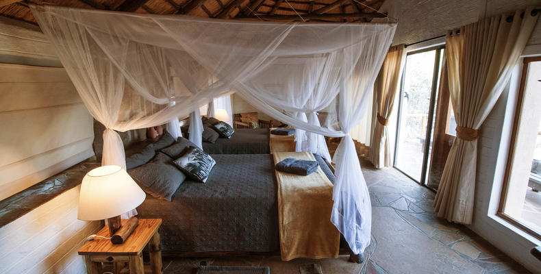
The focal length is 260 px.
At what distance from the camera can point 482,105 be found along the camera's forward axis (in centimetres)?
256

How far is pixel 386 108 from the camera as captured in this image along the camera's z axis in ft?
15.0

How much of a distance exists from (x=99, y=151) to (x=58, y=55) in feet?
2.82

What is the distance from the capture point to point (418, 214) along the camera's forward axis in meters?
3.12

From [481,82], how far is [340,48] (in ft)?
5.07

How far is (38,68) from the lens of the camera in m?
1.75

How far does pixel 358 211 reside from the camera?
219cm

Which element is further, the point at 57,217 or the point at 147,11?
the point at 147,11

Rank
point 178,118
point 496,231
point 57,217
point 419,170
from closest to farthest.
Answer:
point 57,217
point 496,231
point 178,118
point 419,170

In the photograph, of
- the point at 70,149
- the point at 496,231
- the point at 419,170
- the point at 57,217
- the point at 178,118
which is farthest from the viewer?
the point at 419,170

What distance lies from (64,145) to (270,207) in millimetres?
1709

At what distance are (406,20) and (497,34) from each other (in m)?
1.87

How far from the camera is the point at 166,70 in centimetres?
221

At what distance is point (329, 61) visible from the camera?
277cm

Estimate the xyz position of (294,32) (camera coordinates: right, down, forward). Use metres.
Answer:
(0.19, -0.81, 1.97)

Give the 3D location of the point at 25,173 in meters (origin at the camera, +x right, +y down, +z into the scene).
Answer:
(-1.64, 0.24, 1.71)

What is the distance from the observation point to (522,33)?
2.20 m

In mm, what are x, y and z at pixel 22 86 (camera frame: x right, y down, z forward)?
(-1576, -320, 1622)

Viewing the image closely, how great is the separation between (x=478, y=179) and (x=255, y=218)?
94.9 inches

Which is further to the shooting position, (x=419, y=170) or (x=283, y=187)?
(x=419, y=170)

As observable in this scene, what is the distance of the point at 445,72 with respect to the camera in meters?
3.41

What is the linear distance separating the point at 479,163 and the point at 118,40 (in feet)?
11.6

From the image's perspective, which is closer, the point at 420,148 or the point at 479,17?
the point at 479,17
